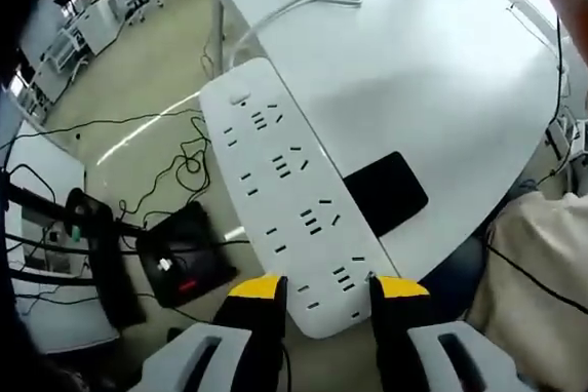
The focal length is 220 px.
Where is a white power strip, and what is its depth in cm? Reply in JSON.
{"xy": [311, 236], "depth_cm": 13.0}
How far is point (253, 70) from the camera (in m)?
0.169
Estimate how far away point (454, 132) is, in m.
0.182
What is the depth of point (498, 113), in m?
0.204
